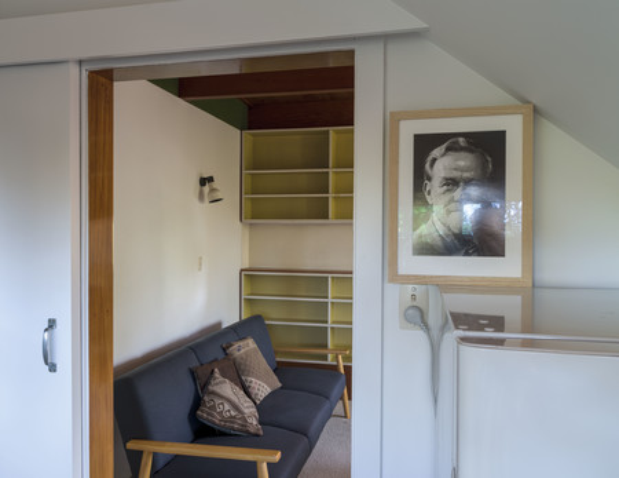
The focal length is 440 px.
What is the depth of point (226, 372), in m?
2.705
